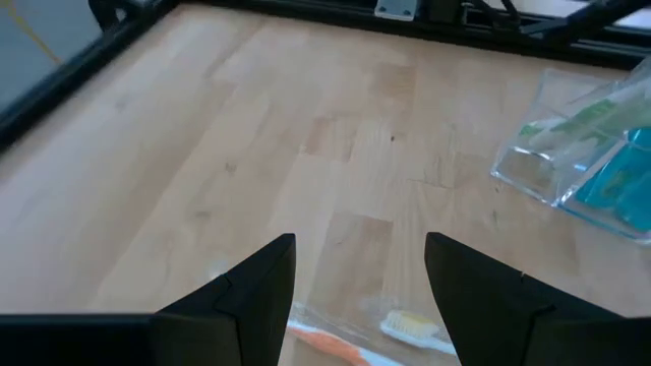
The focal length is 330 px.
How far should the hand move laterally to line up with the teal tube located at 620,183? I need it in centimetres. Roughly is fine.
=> 21 to the right
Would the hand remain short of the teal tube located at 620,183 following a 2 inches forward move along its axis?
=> yes
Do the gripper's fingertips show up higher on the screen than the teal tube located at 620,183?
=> no
